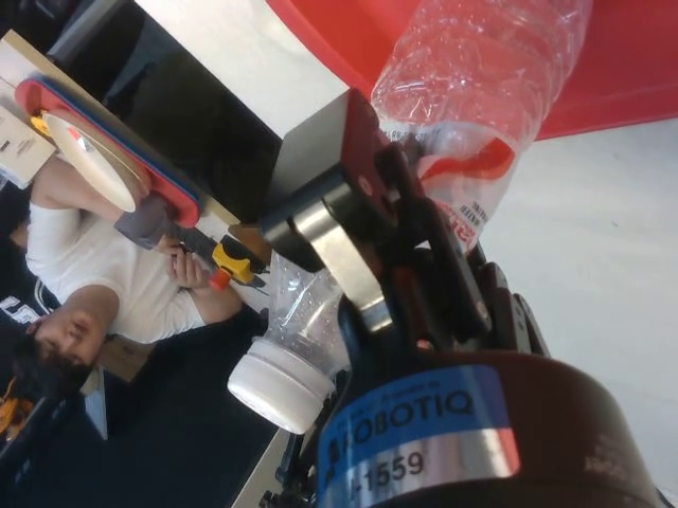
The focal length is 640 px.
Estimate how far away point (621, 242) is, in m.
0.45
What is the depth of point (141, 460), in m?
2.90
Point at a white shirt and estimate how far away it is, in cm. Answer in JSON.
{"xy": [78, 251], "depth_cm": 179.9}
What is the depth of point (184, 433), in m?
2.83
